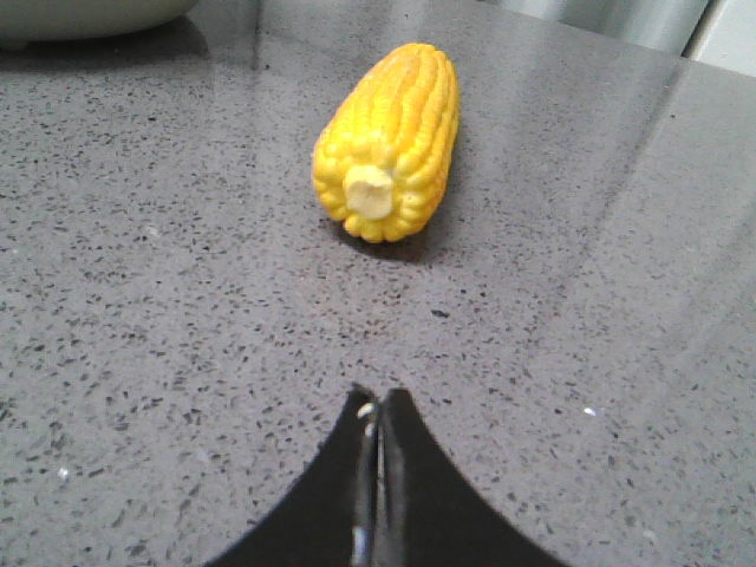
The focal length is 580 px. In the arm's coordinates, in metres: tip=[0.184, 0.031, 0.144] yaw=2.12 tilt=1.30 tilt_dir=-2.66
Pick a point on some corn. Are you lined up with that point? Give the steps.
Corn: at (382, 156)
Spot straight below the gripper: (354, 521)
Offset right in the picture ≈ 0.000 m
Offset up in the picture ≈ 0.105 m
Picture right, in the arm's axes = (cos(yaw), sin(yaw)) = (cos(2.12), sin(2.12)) = (-0.522, 0.853)
Picture up, in the arm's axes = (-sin(yaw), cos(yaw)) = (-0.853, -0.522)
Move = offset right × picture right + offset up × picture up = 0.000 × (-0.522, 0.853) + 0.105 × (-0.853, -0.522) = (-0.090, -0.055) m
New position = tip + move = (0.184, 0.031) + (-0.090, -0.055) = (0.094, -0.024) m
Distance to move = √((-0.090)² + (-0.055)²) = 0.105 m
Lined up (within 0.02 m)? 0.105 ≥ 0.02, so no
